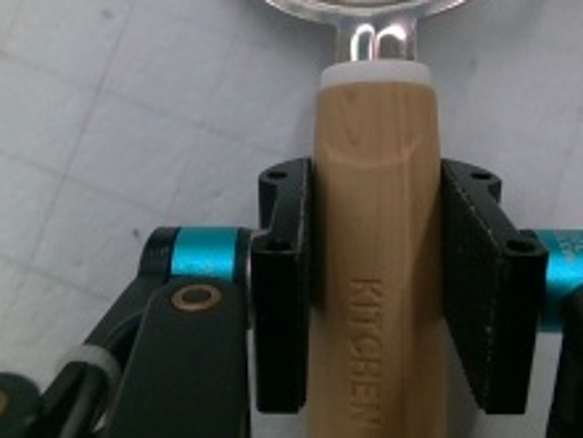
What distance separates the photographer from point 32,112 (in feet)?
0.398

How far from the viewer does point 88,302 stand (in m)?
0.117

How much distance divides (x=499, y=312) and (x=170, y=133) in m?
0.077

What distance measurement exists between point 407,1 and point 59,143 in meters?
0.076

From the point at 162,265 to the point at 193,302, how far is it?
0.010 metres

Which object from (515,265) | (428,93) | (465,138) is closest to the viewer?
(515,265)

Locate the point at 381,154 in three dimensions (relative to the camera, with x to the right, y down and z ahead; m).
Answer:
(0.013, -0.009, 0.082)

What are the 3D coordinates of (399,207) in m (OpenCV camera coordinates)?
(0.016, -0.002, 0.082)

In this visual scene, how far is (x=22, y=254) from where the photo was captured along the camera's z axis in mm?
119

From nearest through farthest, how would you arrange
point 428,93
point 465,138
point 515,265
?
point 515,265 → point 428,93 → point 465,138

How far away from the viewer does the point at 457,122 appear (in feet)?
0.367

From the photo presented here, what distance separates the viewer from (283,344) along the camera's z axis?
7.2 cm

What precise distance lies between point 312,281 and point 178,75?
0.058 m

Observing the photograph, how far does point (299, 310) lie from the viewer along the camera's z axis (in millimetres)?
71

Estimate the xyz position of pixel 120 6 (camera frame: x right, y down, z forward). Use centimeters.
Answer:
(-3.7, -4.6, 12.1)

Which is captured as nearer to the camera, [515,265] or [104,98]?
[515,265]

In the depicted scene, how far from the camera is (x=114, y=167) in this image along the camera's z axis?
4.67 inches

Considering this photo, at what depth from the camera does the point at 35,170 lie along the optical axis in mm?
120

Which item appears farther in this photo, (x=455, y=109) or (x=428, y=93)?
(x=455, y=109)

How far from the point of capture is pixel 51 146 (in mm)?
120

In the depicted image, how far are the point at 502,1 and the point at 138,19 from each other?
7.7cm

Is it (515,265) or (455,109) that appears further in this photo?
(455,109)
